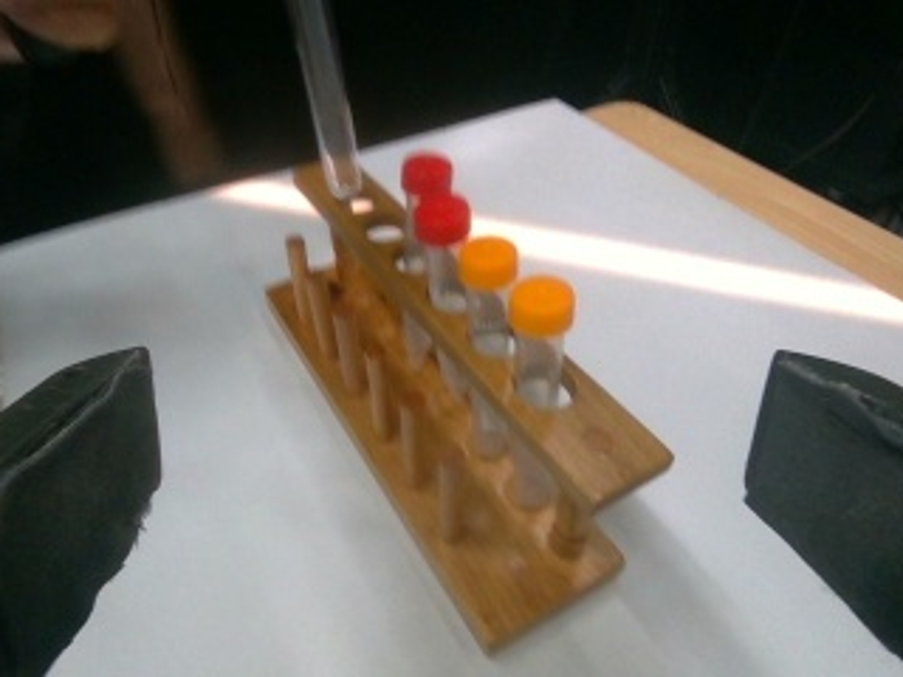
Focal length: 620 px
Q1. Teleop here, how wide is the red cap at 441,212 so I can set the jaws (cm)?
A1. 1.9cm

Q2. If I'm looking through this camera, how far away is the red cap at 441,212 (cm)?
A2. 22.1cm

